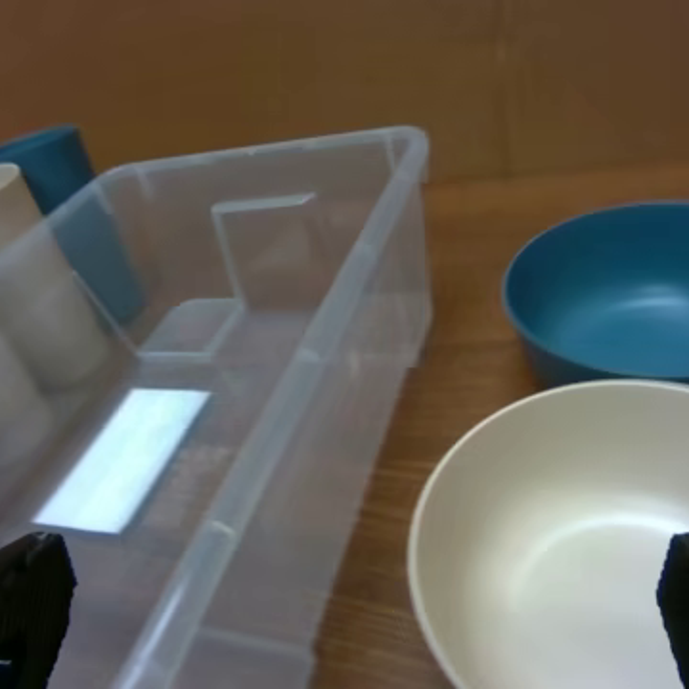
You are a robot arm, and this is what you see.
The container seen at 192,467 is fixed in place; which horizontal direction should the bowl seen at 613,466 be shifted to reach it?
left
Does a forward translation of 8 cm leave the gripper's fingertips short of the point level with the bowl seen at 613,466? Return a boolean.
true
